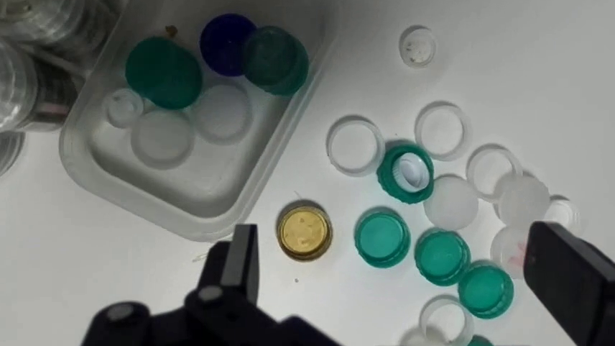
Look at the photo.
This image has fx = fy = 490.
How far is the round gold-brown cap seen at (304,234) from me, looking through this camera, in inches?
About 14 inches from the camera.

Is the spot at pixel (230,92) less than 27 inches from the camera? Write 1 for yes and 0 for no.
1

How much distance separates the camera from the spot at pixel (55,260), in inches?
It's about 13 inches away.

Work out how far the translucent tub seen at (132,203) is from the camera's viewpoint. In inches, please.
Roughly 13 inches.

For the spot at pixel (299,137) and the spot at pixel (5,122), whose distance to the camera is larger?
It would be the spot at pixel (299,137).

